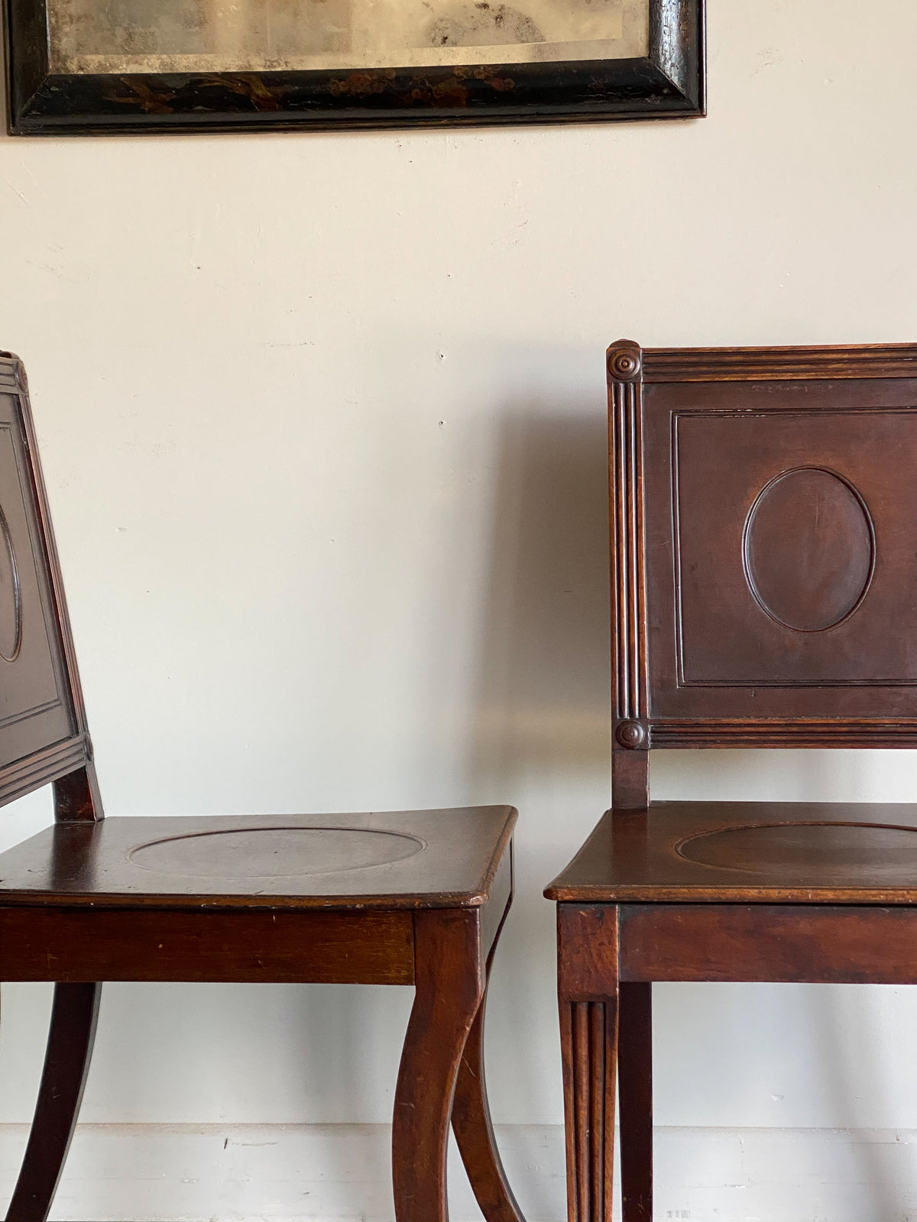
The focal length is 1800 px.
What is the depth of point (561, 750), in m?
1.712
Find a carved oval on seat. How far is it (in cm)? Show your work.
Pixel: (274, 853)
Edge pixels: (130, 858), (426, 846)
Apparent size = sqrt((426 - 130)^2 + (858 - 846)^2) = 296 px
Actual size ≈ 24.0 cm
Depth = focal length * actual size / apparent size = 1800 * 24.0 / 296 = 145.9 cm
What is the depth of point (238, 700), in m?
1.721
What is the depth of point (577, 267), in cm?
167.9
